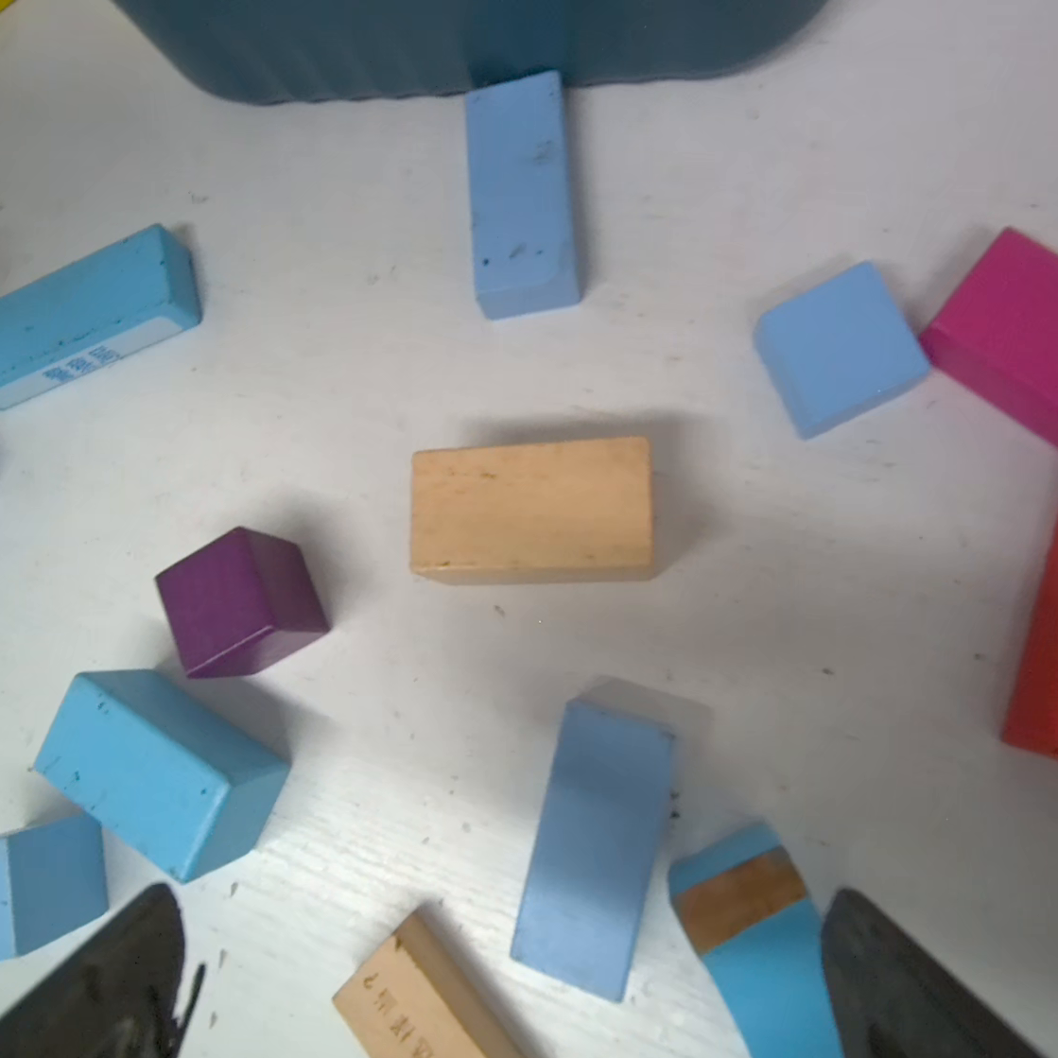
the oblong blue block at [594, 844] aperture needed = 3.0 centimeters.
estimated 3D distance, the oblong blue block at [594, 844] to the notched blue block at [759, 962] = 4.2 centimeters.
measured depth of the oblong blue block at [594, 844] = 15.6 centimeters.
